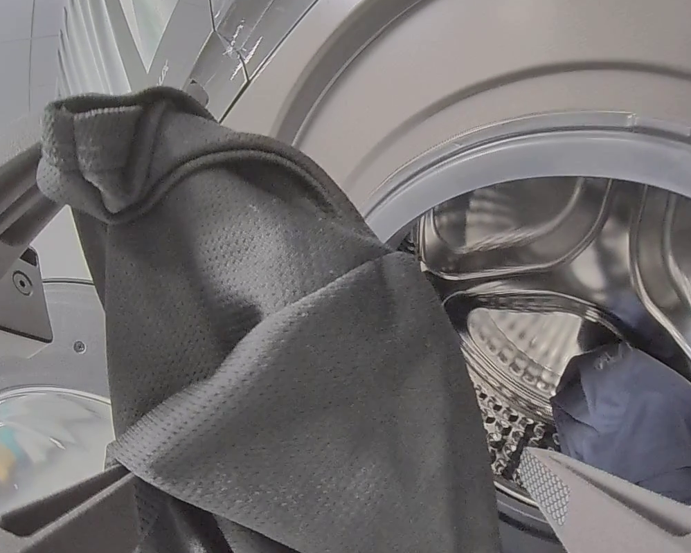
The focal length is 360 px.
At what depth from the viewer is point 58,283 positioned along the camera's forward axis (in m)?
0.245

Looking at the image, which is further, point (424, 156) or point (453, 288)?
point (453, 288)

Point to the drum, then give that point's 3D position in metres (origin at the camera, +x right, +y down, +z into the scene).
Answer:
(649, 295), at (0.328, 0.022, 0.317)

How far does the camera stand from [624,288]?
0.334 m

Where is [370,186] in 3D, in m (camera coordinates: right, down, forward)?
(0.013, -0.046, 0.182)

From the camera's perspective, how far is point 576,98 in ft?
0.342

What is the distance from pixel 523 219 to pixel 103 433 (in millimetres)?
474

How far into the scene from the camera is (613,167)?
3.95 inches

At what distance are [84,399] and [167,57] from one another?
28.3 cm

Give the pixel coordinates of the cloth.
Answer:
(302,434)

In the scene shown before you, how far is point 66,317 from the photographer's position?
231 mm

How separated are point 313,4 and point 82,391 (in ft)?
0.990

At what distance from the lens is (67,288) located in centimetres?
24.2

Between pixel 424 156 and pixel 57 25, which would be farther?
pixel 57 25

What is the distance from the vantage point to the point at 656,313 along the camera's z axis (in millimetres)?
314

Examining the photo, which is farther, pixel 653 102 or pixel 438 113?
pixel 438 113

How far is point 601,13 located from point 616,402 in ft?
1.143

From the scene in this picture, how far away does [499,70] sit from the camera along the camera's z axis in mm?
118

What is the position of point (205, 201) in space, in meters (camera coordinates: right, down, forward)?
(-0.036, -0.019, 0.087)
